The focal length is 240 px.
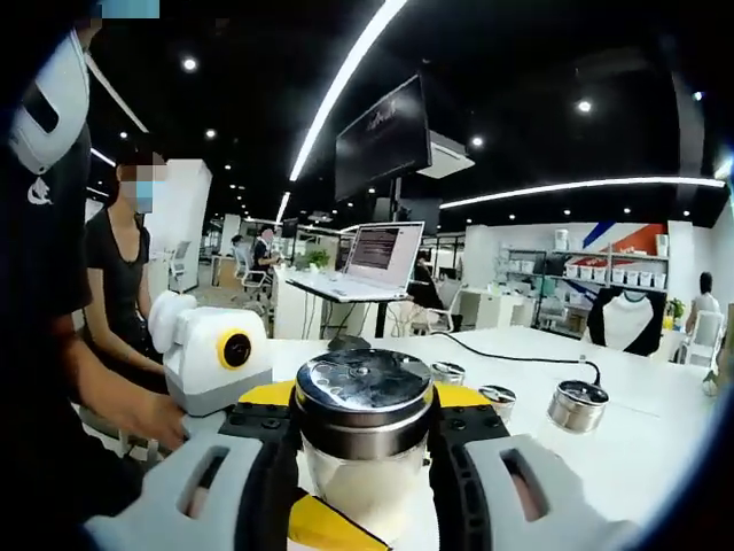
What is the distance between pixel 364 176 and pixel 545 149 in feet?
11.063

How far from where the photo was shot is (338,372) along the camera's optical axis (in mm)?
97

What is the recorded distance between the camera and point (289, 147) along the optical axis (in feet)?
12.322

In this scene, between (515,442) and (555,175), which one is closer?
(515,442)

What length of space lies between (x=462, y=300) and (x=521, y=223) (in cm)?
263.3

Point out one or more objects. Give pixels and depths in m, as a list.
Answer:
- hanging monitor [385,138]: 0.730 m
- open laptop [377,260]: 0.870 m
- steel lid [362,383]: 0.090 m

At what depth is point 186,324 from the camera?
0.118m

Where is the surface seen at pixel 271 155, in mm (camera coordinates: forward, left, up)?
(4052, 1813, 2319)

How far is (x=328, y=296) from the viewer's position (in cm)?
62.7

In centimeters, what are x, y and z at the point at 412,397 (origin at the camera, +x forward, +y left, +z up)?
(8.2, -1.8, -4.6)

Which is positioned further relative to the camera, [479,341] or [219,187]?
[219,187]

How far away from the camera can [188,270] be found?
3.887 meters

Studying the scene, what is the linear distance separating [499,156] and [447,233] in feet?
9.103

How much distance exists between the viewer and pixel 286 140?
3531mm

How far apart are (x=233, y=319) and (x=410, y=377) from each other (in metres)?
0.110

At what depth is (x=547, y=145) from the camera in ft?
7.524

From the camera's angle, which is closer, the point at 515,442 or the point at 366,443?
the point at 515,442

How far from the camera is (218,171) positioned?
466.3cm
